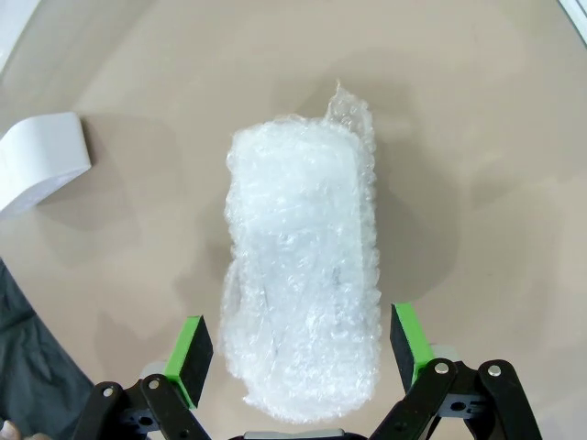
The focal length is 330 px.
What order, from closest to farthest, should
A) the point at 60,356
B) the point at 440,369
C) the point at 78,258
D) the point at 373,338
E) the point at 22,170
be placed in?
the point at 440,369 → the point at 373,338 → the point at 22,170 → the point at 78,258 → the point at 60,356

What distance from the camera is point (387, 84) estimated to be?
18.0 cm

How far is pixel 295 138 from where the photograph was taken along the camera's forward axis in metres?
0.13

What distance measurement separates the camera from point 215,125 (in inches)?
8.21

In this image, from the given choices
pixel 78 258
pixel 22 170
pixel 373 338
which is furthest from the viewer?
pixel 78 258

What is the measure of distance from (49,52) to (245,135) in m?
0.25

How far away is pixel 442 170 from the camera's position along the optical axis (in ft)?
0.62

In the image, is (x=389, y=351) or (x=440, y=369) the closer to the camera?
(x=440, y=369)

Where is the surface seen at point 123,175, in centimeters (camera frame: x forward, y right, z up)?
(23.5, -13.4, 3.9)

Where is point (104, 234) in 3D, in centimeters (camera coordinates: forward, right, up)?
(25.7, -16.6, -0.8)

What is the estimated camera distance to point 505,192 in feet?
0.60

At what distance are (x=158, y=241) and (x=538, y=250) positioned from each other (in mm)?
283

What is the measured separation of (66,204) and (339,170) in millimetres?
265

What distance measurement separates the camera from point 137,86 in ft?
0.69

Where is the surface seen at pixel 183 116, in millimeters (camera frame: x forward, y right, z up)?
(211, -76, 74)

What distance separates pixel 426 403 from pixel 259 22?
21.3 cm

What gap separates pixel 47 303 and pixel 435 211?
1.364 ft

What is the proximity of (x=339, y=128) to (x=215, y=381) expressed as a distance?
0.26 meters

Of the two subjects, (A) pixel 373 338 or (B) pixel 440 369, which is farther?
(A) pixel 373 338

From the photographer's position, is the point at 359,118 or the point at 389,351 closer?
the point at 359,118

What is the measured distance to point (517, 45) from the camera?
0.500 ft

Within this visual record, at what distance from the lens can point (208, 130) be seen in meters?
0.21

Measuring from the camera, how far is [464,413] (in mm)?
83
